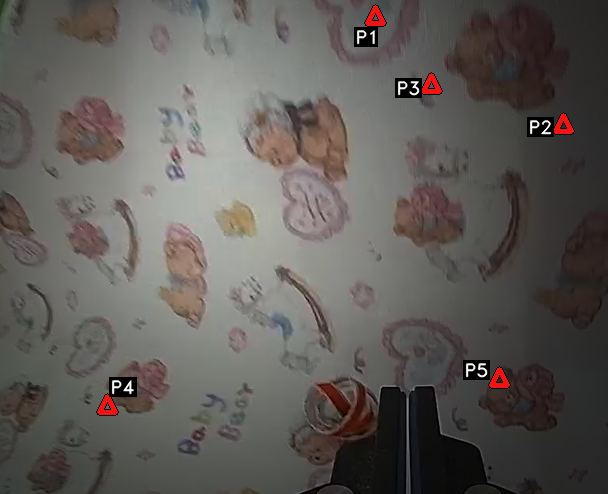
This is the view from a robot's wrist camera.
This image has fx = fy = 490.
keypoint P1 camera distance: 5.0 in
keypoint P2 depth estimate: 4.8 in
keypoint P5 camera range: 6.9 in
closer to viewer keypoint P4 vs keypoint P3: keypoint P3
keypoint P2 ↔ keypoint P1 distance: 2.5 in
